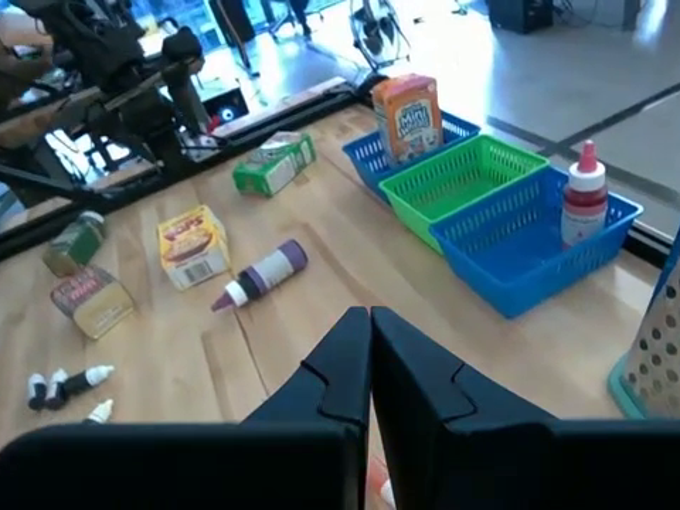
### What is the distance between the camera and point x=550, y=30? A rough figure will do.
321 centimeters.

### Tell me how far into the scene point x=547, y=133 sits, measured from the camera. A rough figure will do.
221 centimeters.

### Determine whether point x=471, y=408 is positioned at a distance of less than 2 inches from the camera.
No.

